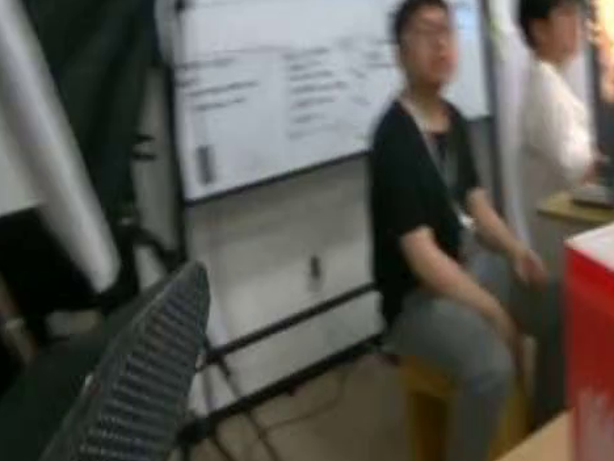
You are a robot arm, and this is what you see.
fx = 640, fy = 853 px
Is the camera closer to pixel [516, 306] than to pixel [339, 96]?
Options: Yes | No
Yes
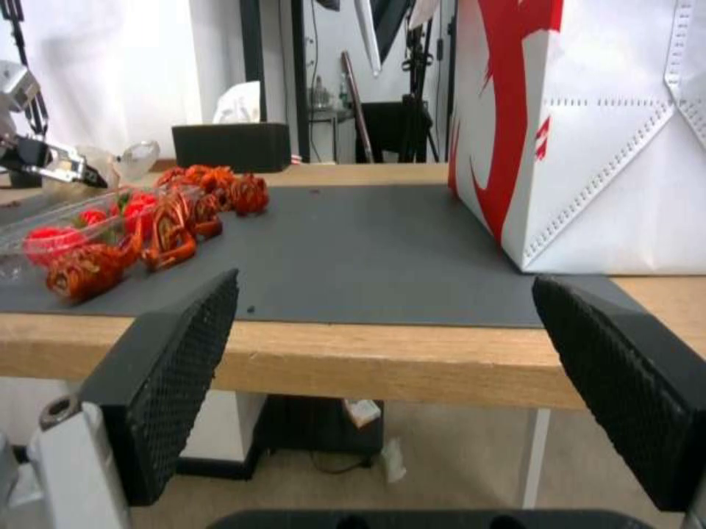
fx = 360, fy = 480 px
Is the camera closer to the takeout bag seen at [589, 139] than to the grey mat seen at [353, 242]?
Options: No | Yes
Yes
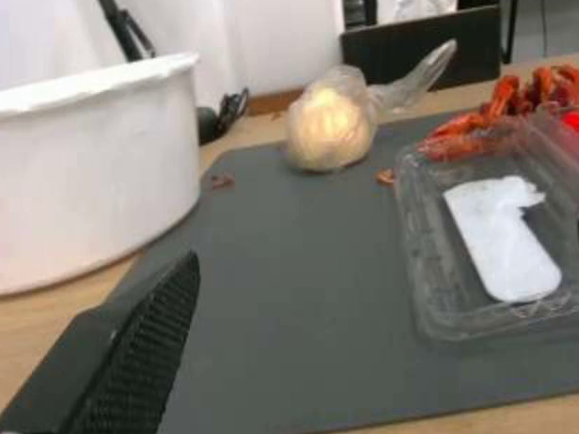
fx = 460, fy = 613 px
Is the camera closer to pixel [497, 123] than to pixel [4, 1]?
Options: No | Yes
Yes
